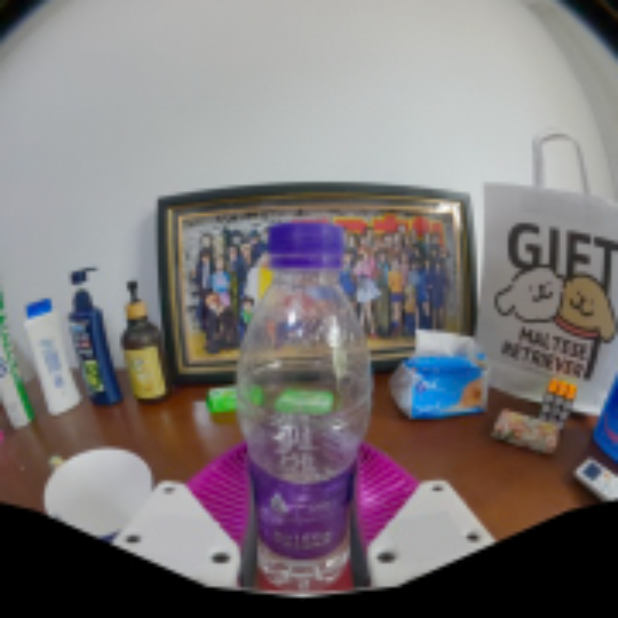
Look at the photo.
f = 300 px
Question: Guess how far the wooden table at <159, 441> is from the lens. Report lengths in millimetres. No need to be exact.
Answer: 345 millimetres

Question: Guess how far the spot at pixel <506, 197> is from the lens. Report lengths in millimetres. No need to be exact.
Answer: 379 millimetres

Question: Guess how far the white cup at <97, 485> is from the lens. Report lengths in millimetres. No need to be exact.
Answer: 152 millimetres

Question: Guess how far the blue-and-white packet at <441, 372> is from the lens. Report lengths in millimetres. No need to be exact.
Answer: 386 millimetres

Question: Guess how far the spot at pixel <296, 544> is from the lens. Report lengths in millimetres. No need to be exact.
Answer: 103 millimetres

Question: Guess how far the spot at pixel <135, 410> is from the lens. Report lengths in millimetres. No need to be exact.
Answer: 414 millimetres

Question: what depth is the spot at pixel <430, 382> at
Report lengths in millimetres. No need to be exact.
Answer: 384 millimetres

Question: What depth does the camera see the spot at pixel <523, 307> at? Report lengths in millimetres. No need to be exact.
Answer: 385 millimetres

